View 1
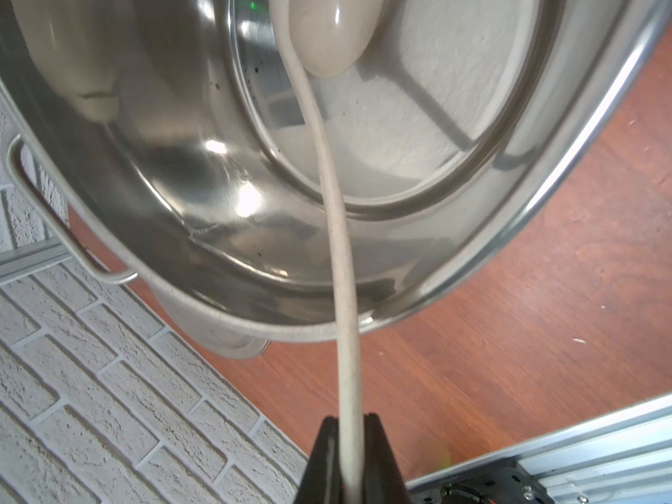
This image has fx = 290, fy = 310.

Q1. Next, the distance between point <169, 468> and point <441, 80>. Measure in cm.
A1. About 62.5 cm.

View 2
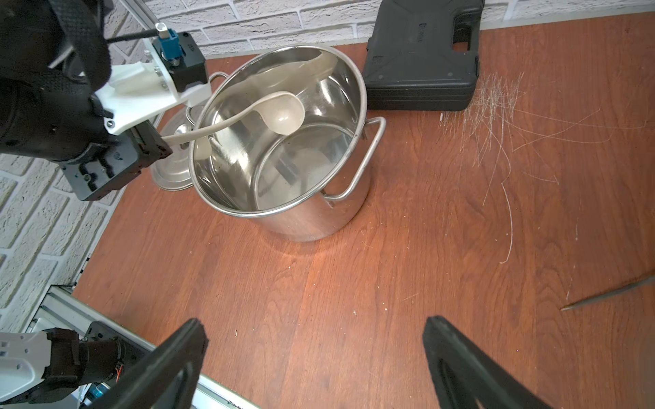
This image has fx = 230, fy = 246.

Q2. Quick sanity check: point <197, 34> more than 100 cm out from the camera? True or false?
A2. False

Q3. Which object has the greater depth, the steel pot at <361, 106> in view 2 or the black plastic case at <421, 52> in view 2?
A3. The black plastic case.

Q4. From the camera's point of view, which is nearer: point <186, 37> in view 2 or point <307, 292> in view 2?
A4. Looks like point <186, 37> in view 2.

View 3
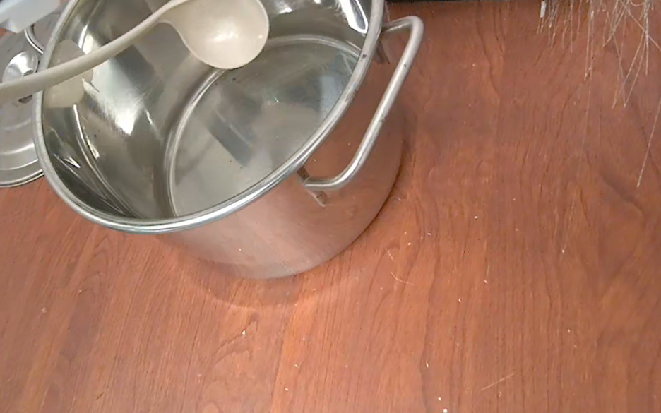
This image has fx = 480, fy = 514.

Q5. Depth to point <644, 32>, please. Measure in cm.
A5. About 40.5 cm.

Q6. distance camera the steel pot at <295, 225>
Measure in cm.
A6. The depth is 31.5 cm.

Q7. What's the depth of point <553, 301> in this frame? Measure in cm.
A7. Approximately 35.8 cm.

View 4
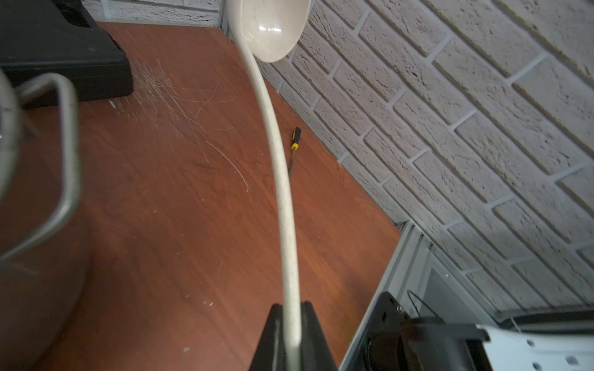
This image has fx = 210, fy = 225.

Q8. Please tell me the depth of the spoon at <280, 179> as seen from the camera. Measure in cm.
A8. About 8.7 cm from the camera.

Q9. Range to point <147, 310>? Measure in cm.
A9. Estimated at 22.2 cm.

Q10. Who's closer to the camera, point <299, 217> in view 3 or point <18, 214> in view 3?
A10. I'd say point <299, 217> in view 3.

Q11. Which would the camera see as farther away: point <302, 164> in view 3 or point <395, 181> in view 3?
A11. That would be point <395, 181> in view 3.

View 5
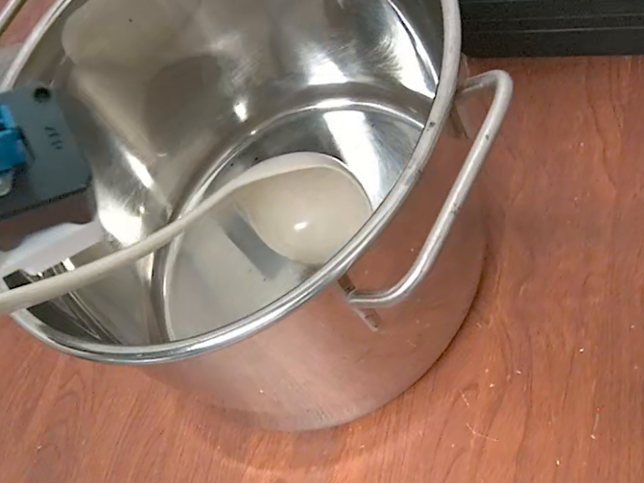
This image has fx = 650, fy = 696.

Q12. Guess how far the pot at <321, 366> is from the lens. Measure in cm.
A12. I'd estimate 31.2 cm.

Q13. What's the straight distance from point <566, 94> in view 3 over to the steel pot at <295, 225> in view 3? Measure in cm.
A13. roughly 25.2 cm

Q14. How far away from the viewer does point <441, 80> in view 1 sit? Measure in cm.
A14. It's roughly 20.1 cm from the lens.

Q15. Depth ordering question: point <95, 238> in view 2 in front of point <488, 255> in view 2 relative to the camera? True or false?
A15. False

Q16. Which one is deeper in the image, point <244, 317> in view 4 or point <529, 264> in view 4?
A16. The more distant is point <529, 264> in view 4.

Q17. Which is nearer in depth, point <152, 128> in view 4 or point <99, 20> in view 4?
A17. Point <152, 128> in view 4 is closest.

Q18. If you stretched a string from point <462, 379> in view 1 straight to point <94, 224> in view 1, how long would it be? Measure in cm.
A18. Around 33.1 cm.

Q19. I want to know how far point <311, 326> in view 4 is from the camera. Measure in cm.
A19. 7.6 cm from the camera.

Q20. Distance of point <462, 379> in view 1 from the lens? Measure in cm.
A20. 30.0 cm from the camera.

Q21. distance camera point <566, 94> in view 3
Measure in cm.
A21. About 40.4 cm.

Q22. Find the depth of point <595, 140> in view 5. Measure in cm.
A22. Close to 42.3 cm.

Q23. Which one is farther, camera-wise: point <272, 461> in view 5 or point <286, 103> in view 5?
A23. Point <286, 103> in view 5 is the more distant one.

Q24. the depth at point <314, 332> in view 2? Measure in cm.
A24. Looks like 35.5 cm.

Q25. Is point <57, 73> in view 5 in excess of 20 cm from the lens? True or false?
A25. True

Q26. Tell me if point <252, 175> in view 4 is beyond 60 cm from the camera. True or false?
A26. False

